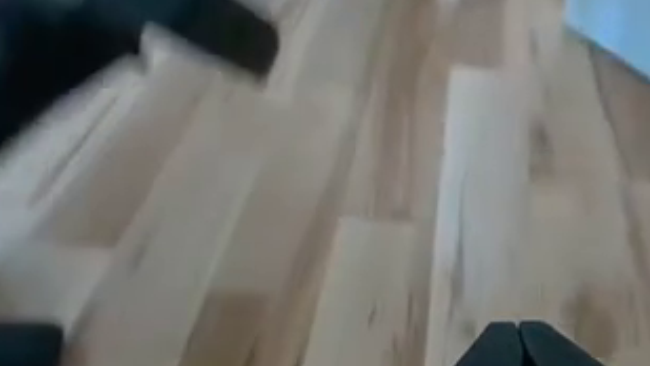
Q1. farther from camera: the surface at (371, 59) or the surface at (404, 308)?
A1. surface at (371, 59)

Q2. Quick one: the surface at (76, 270) or the surface at (280, 116), which is farther out from the camera?
A2. surface at (280, 116)

Q3. How far does the camera sit from the surface at (558, 91) (centimetres)?
A3. 39

Q4. Is it the case that the surface at (625, 13) lies farther from the camera than the surface at (503, 276)?
A4. Yes

